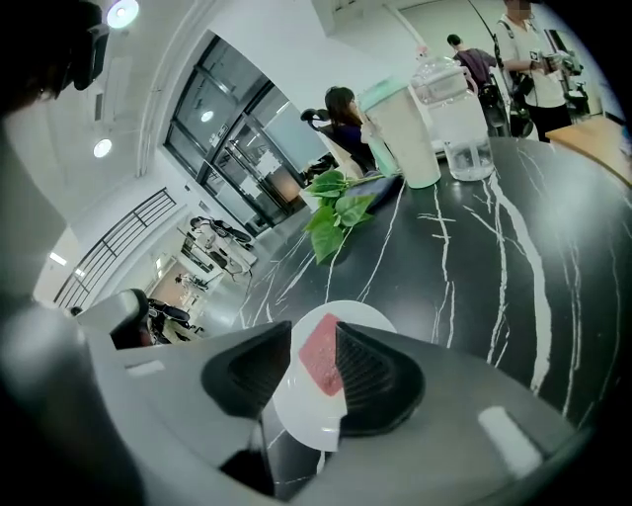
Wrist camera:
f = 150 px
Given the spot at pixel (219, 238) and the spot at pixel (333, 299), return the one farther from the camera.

The spot at pixel (219, 238)

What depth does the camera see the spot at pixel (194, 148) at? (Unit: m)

3.08 m

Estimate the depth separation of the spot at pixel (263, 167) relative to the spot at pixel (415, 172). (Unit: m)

2.98 m

